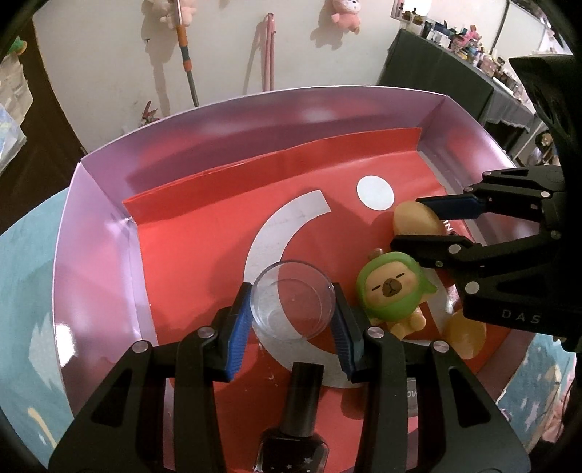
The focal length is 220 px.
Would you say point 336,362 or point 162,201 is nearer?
point 336,362

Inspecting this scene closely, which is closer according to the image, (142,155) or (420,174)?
(142,155)

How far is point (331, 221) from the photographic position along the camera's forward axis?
15.3cm

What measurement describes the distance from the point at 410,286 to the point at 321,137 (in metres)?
0.118

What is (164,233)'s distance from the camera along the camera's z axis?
0.138 metres

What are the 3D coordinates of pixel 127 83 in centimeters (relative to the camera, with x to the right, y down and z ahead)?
(-73.9, -68.1, 65.2)

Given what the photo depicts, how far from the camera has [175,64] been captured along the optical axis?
697mm

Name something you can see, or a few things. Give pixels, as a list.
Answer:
- clear cup (293, 304)

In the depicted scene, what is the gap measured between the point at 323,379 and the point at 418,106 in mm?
230

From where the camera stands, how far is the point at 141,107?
0.798 m

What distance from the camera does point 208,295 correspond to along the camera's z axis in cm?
12.4

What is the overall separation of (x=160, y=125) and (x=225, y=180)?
0.056 m

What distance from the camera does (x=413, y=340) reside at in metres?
0.109

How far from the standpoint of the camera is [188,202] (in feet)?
0.463

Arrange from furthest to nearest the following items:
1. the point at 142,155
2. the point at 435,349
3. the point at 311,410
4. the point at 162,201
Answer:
1. the point at 162,201
2. the point at 142,155
3. the point at 311,410
4. the point at 435,349

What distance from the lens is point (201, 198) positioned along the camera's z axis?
0.143 metres

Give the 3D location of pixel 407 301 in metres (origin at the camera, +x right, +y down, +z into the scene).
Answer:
(0.059, 0.034, 0.097)

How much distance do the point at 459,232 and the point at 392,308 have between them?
11.8 centimetres
